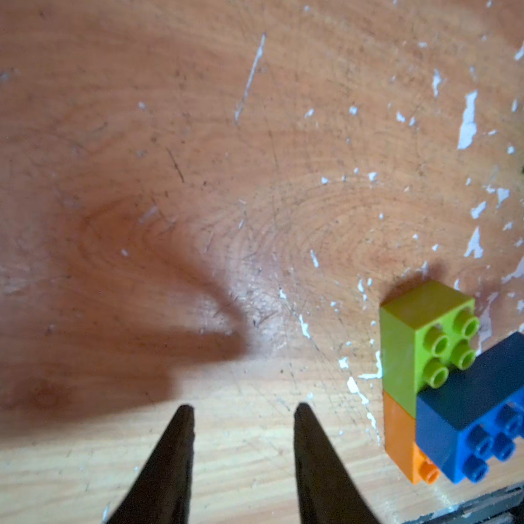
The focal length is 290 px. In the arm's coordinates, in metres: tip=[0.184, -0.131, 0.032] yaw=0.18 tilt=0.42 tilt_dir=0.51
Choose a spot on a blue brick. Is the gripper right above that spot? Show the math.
Blue brick: pixel (490, 402)
Spot straight below the gripper: (224, 381)
Offset right in the picture ~ 0.100 m
Offset up in the picture ~ -0.013 m
Picture right, in the arm's axes = (cos(yaw), sin(yaw)) = (cos(0.18), sin(0.18)) = (0.984, 0.179)
Picture up, in the arm's axes = (-sin(yaw), cos(yaw)) = (-0.179, 0.984)
Move = offset right * picture right + offset up * picture up = 0.100 * (0.984, 0.179) + (-0.013) * (-0.179, 0.984) = (0.101, 0.005) m
Goal = tip + move = (0.184, -0.131) + (0.101, 0.005) = (0.285, -0.126) m
Distance to move = sqrt(0.101**2 + 0.005**2) = 0.101 m
Lined up (within 0.02 m)? 0.101 >= 0.02, so no
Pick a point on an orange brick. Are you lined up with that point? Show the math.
Orange brick: pixel (411, 461)
Spot straight below the gripper: (224, 381)
Offset right in the picture ~ 0.090 m
Offset up in the picture ~ -0.060 m
Picture right, in the arm's axes = (cos(yaw), sin(yaw)) = (cos(0.18), sin(0.18)) = (0.984, 0.179)
Picture up, in the arm's axes = (-sin(yaw), cos(yaw)) = (-0.179, 0.984)
Move = offset right * picture right + offset up * picture up = 0.090 * (0.984, 0.179) + (-0.060) * (-0.179, 0.984) = (0.099, -0.043) m
Goal = tip + move = (0.184, -0.131) + (0.099, -0.043) = (0.283, -0.174) m
Distance to move = sqrt(0.099**2 + (-0.043)**2) = 0.108 m
Lined up (within 0.02 m)? 0.108 >= 0.02, so no
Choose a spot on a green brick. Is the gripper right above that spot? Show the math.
Green brick: pixel (429, 321)
Spot straight below the gripper: (224, 381)
Offset right in the picture ~ 0.080 m
Offset up in the picture ~ 0.017 m
Picture right, in the arm's axes = (cos(yaw), sin(yaw)) = (cos(0.18), sin(0.18)) = (0.984, 0.179)
Picture up, in the arm's axes = (-sin(yaw), cos(yaw)) = (-0.179, 0.984)
Move = offset right * picture right + offset up * picture up = 0.080 * (0.984, 0.179) + 0.017 * (-0.179, 0.984) = (0.076, 0.031) m
Goal = tip + move = (0.184, -0.131) + (0.076, 0.031) = (0.260, -0.100) m
Distance to move = sqrt(0.076**2 + 0.031**2) = 0.082 m
Lined up (within 0.02 m)? 0.082 >= 0.02, so no
